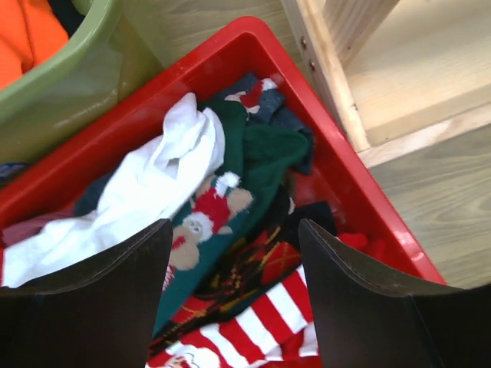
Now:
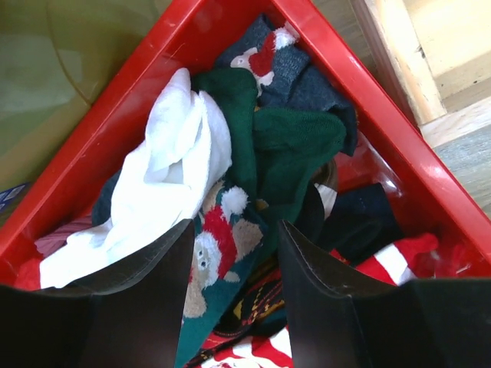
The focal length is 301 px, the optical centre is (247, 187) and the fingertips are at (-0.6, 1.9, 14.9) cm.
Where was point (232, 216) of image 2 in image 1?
[228, 189]
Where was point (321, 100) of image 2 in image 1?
[293, 126]
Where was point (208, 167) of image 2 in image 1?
[210, 157]
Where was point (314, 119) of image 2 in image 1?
[289, 134]
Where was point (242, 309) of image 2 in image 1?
[220, 278]
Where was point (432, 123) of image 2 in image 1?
[362, 152]
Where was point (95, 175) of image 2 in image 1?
[85, 174]
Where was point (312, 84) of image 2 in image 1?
[286, 117]
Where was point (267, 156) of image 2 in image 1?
[249, 163]
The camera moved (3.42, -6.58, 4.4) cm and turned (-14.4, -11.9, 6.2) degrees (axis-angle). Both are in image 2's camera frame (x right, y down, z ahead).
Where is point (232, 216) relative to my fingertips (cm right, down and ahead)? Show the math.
Same point in image 1: (228, 189)
Lens distortion: small
With the camera's turn undone = (228, 189) rotated by (14.4, 11.9, -6.2) degrees = (288, 110)
Shift in y = 110 - 216 = -106 px
Pixels from centre = 110 - 187 = -77 px
Depth = (focal length * move down - pixels from centre * move ahead) / shift = (301 * (-6.58) - (-77) * 4.4) / (-106) = (-1980.58 - (-338.8)) / (-106) = -1641.78 / (-106) = 15.5 cm
Right of the camera = (x - centre x) * depth / focal length = (232 - 247) * 15.5 / 301 = -0.8 cm
Down from the camera = (y - centre y) * depth / focal length = (216 - 187) * 15.5 / 301 = 1.5 cm
From the fingertips = (right, down, depth) - fingertips = (-0.8, 1.5, 15.5) - (-0.6, 1.9, 14.9) = (-0.2, -0.4, 0.6) cm
Between the fingers? maybe
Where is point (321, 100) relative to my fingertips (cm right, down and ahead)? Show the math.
Same point in image 1: (293, 126)
Lens distortion: small
With the camera's turn undone = (293, 126) rotated by (14.4, 11.9, -6.2) degrees = (355, 25)
Shift in y = 25 - 100 = -75 px
Pixels from centre = 25 - 187 = -162 px
Depth = (focal length * move down - pixels from centre * move ahead) / shift = (301 * (-6.58) - (-162) * 4.4) / (-75) = (-1980.58 - (-712.8)) / (-75) = -1267.78 / (-75) = 16.9 cm
Right of the camera = (x - centre x) * depth / focal length = (321 - 247) * 16.9 / 301 = 4.2 cm
Down from the camera = (y - centre y) * depth / focal length = (100 - 187) * 16.9 / 301 = -4.9 cm
From the fingertips = (right, down, depth) - fingertips = (4.2, -4.9, 16.9) - (-0.6, 1.9, 14.9) = (4.8, -6.8, 2.0) cm
Between the fingers? no
